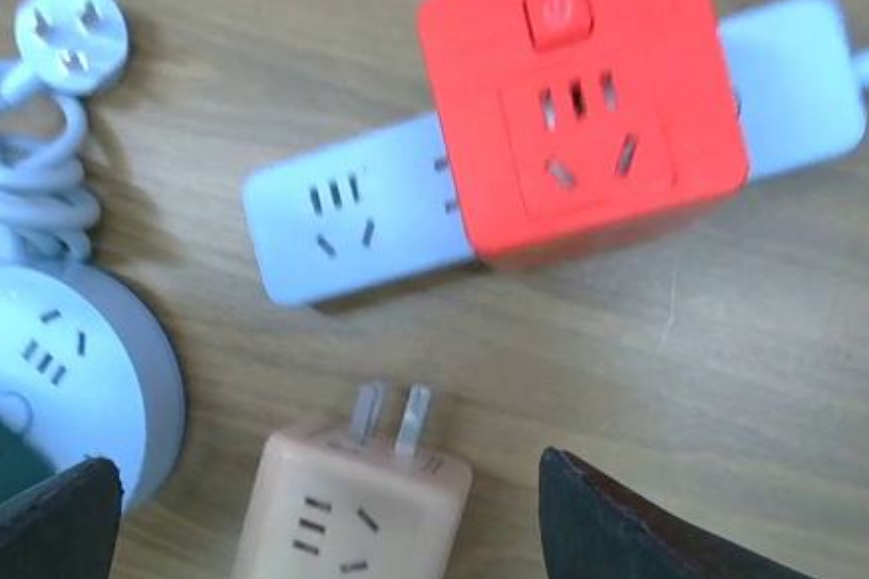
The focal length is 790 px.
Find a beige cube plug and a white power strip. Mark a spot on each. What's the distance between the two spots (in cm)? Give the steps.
Beige cube plug: pixel (347, 556), depth ≈ 21.4 cm
White power strip: pixel (352, 215), depth ≈ 23.8 cm
Difference across the image ≈ 9.7 cm
Depth difference = 23.8 - 21.4 = 2.4 cm
Straight-line distance = √(difference across the image² + depth difference²) = √(9.7² + 2.4²) = 10.0 cm
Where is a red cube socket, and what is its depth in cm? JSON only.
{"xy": [579, 86], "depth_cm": 16.5}
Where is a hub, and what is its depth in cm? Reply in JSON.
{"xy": [34, 349], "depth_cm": 25.9}
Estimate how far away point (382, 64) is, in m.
0.260
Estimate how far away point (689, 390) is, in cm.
24.4
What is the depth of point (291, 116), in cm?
26.9
